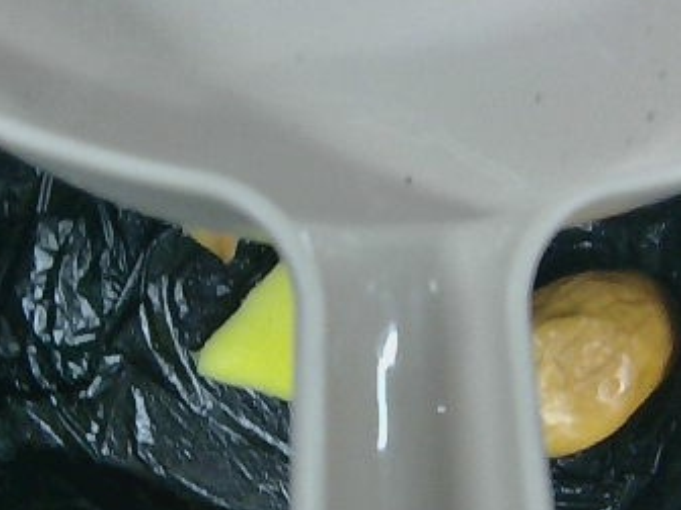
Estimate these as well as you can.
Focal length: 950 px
Prompt: What's the distance between the spot at column 286, row 160 and the spot at column 669, row 500? Measure in metres.
Response: 0.239 m.

Prompt: Between the spot at column 392, row 393 and the spot at column 280, row 29, what's the distance? Measure in metres.
Response: 0.101 m.

Prompt: Which one's further back, the spot at column 280, row 29 or the spot at column 398, row 423?
Response: The spot at column 280, row 29.

Prompt: Which is more close to camera, the spot at column 669, row 500 or the spot at column 286, row 160?
Response: The spot at column 286, row 160.

Prompt: Does the gap between the lens and the spot at column 49, row 438 exceed 0.2 m?
Response: Yes.

Prompt: Work out how far the spot at column 49, row 438 is from the spot at column 398, row 423. Measure in metres.
Response: 0.284 m.

Prompt: Under 0.09 m from the camera, the spot at column 392, row 393?
Response: No.

Prompt: Camera-to-spot at column 418, row 292 range? Measure in metres.
Response: 0.134 m.

